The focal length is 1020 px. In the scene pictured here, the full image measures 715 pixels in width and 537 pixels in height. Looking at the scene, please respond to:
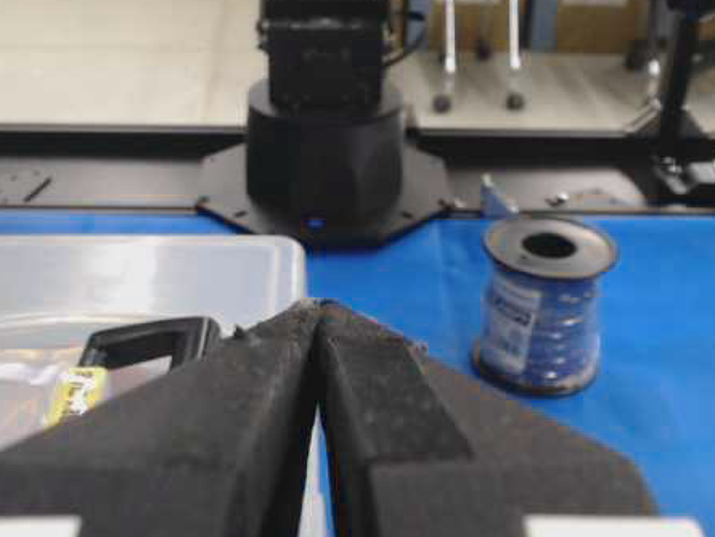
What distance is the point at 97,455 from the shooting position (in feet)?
0.217

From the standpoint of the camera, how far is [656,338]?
2.152 ft

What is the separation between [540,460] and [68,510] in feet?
0.101

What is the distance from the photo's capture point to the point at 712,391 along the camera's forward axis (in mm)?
118

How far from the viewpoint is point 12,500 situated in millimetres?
61

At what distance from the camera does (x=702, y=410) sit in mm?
111

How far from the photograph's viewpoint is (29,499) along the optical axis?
0.199 feet

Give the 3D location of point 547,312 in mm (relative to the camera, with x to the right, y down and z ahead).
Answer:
(103, 24, 563)

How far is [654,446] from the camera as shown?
11.4 centimetres

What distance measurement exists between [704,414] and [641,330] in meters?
0.574

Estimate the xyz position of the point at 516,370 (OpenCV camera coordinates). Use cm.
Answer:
(9.0, 5.8, 58.6)

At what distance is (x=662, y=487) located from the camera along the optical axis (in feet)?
0.366

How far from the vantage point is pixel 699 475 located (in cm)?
10.3

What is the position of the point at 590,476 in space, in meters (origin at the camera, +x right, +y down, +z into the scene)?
(0.014, 0.013, 0.064)
